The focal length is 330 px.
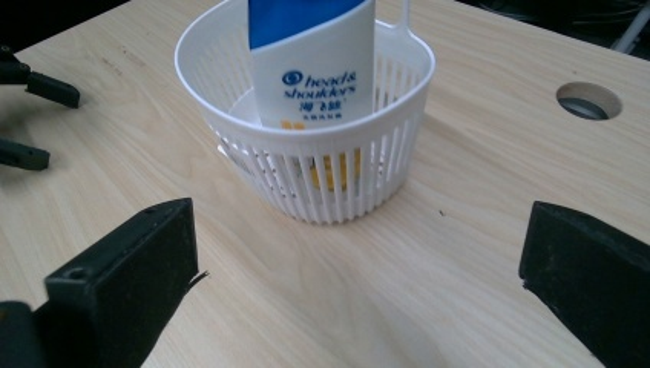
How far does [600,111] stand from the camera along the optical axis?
11.13 inches

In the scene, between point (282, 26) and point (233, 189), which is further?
point (233, 189)

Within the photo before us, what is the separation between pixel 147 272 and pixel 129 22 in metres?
0.488

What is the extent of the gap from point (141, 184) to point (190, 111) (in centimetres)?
8.8

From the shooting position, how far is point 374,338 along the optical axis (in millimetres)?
194

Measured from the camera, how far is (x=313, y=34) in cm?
14.7

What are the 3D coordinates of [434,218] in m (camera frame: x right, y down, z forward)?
(0.078, 0.024, 0.234)

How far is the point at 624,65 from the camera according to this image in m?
0.304

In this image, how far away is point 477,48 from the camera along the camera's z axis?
33.9cm

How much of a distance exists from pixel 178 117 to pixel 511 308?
1.025 feet

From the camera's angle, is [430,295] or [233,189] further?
[233,189]

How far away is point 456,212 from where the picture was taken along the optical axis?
9.25 inches

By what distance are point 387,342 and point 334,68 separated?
0.506 feet

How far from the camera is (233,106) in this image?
26.0 centimetres

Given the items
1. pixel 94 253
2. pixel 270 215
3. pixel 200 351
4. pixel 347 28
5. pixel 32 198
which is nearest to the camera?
pixel 94 253

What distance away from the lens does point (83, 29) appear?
436 mm

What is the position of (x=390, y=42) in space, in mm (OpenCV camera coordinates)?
(41, -88, 205)
